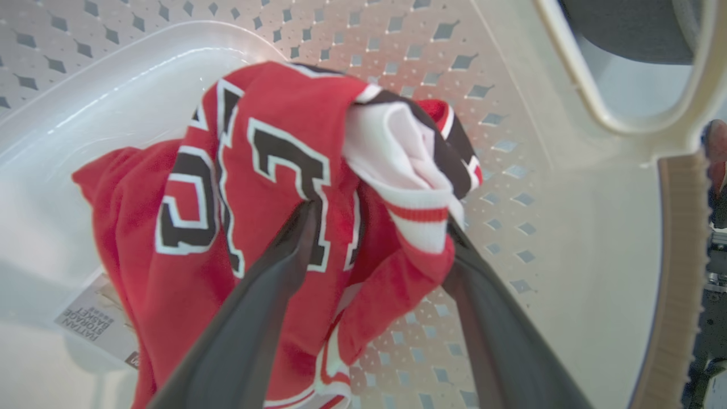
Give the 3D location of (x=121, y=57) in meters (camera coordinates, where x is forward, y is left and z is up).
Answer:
(0.118, 0.107, 0.061)

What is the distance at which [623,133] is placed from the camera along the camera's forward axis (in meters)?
0.081

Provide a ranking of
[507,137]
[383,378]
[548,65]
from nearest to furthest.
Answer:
1. [548,65]
2. [507,137]
3. [383,378]

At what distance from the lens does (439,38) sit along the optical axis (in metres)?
0.097

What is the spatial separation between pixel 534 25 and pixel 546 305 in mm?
102

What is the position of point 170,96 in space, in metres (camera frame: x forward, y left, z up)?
(0.143, 0.101, 0.052)

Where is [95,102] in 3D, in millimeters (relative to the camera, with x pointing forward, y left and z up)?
(124, 125, 43)

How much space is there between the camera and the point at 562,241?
0.108 meters

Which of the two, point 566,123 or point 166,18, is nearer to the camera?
point 566,123

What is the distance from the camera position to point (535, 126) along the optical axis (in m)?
0.097

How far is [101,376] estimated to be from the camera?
0.137 m

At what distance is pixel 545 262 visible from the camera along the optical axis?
114 mm

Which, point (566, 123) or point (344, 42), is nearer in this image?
point (566, 123)

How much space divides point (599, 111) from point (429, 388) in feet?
0.425

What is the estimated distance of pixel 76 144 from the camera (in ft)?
0.411

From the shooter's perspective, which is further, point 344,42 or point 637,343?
point 344,42

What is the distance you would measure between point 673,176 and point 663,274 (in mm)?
33

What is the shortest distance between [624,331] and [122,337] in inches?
8.85

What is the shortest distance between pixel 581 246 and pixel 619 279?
0.016 m

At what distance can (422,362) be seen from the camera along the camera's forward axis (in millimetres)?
133

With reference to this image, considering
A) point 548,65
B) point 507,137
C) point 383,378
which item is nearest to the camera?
point 548,65

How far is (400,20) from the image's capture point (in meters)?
0.099
